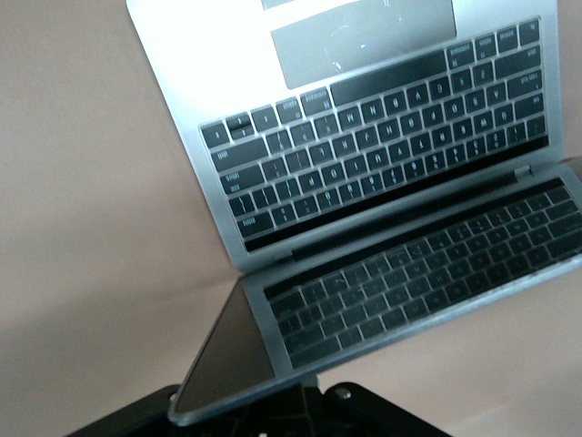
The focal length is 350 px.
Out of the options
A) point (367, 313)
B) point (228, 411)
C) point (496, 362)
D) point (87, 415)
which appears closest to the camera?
point (228, 411)

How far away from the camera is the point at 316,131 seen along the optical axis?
0.268 metres

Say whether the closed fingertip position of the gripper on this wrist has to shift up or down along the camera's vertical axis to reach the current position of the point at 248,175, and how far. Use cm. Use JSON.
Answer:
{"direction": "up", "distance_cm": 9.8}

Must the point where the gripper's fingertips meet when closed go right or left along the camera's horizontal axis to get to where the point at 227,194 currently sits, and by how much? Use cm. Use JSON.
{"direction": "left", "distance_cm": 4.0}

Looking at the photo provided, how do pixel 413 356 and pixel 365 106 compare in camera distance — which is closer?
pixel 365 106

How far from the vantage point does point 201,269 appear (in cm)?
29.0

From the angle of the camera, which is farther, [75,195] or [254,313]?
[75,195]

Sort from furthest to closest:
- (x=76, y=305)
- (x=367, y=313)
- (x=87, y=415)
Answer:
1. (x=87, y=415)
2. (x=76, y=305)
3. (x=367, y=313)

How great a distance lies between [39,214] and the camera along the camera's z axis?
257mm

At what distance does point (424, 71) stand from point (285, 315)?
0.208 m

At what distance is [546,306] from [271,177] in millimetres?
318

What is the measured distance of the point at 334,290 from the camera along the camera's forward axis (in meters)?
0.236

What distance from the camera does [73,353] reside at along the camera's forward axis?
293 millimetres

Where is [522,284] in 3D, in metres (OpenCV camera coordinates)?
(0.131, 0.035, 0.200)

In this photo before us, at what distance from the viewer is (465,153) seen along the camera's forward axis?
294 mm

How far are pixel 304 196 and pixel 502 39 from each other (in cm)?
19.5

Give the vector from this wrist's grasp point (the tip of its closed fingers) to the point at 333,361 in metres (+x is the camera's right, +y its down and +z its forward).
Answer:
(0.029, 0.004, 0.002)

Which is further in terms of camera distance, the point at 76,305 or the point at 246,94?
the point at 76,305

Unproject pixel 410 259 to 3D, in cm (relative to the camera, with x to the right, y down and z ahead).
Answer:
(8.1, 2.6, 24.5)

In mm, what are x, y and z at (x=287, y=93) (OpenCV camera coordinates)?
(-4, -94, 257)

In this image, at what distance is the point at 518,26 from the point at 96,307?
1.313 ft

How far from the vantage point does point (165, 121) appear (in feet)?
0.829

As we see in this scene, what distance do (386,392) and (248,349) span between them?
0.267 metres

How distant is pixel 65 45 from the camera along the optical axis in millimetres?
230

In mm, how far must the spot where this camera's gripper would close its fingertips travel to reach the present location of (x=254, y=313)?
66

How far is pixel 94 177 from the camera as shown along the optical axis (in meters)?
0.256

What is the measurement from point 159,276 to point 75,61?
16.4cm
